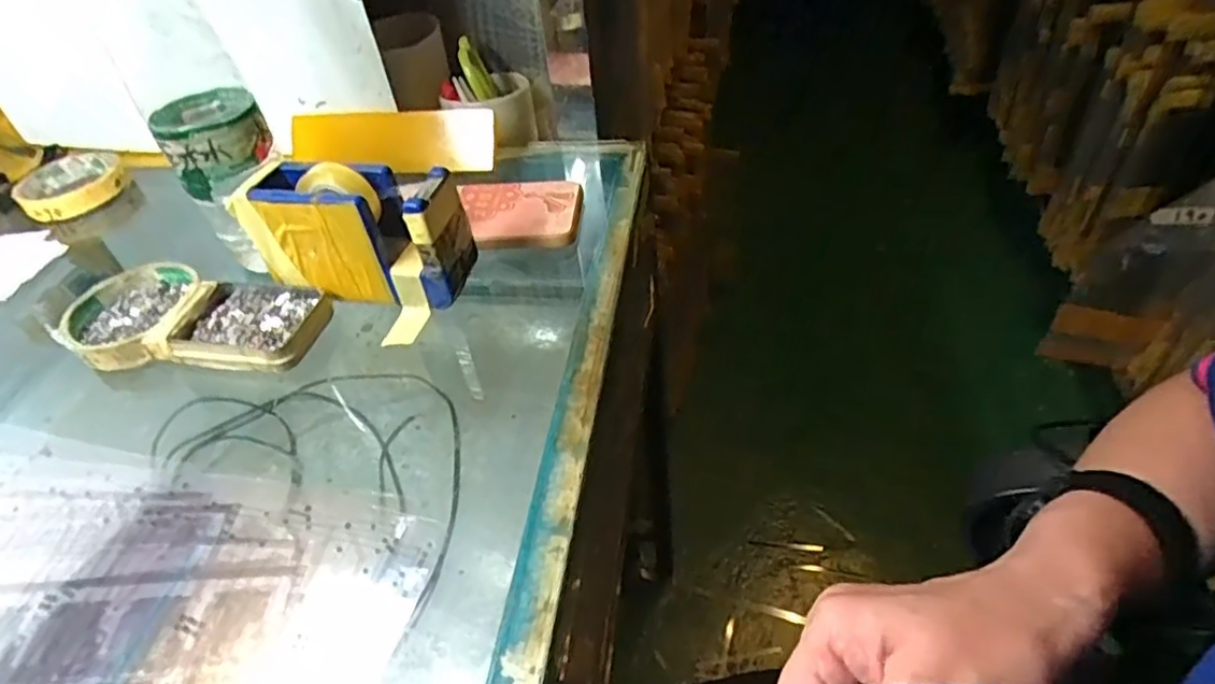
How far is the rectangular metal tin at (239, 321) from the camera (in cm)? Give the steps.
Edge pixels: (157, 326), (319, 336)
Real size ≈ 10.5 cm
Size in pixels = √((319 - 157)² + (336 - 326)²) = 162 px
Focal length ≈ 650 px
Depth = focal length · real size / size in pixels = 650 · 10.5 / 162 = 42.1 cm
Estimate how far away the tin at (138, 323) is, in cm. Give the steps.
Edge pixels: (178, 263), (96, 370)
Real size ≈ 9.0 cm
Size in pixels = √((178 - 96)² + (370 - 263)²) = 135 px
Depth = focal length · real size / size in pixels = 650 · 9.0 / 135 = 43.3 cm
